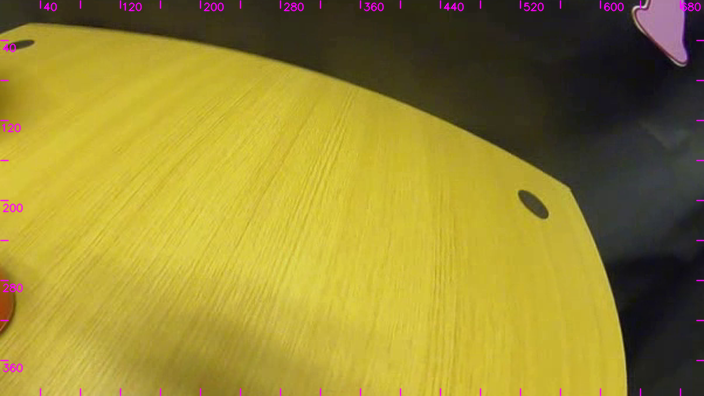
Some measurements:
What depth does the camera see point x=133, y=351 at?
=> 16.0 cm.
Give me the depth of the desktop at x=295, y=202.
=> 30.3 cm.
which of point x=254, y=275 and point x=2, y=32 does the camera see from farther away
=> Point x=2, y=32.
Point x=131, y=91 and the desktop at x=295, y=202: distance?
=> 25.2 cm.
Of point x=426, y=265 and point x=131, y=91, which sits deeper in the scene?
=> Point x=131, y=91.
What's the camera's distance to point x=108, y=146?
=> 27.7 cm.
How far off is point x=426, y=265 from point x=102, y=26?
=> 66.5 cm.
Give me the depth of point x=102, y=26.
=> 49.7 cm.
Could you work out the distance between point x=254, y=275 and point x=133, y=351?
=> 9.6 cm.
